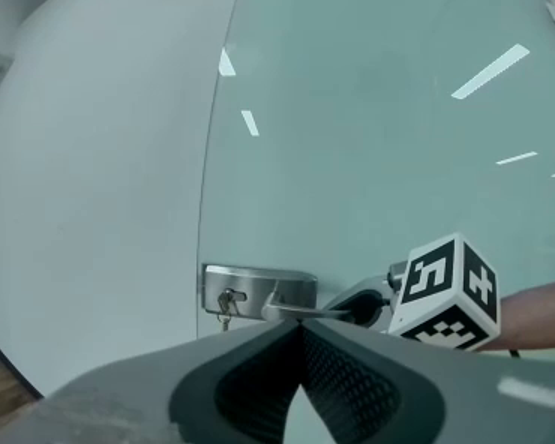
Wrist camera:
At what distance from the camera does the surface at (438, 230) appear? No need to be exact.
323mm
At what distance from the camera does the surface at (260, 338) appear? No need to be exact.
86mm
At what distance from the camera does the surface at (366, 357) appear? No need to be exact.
65mm
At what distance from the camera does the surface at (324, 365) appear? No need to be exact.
82mm
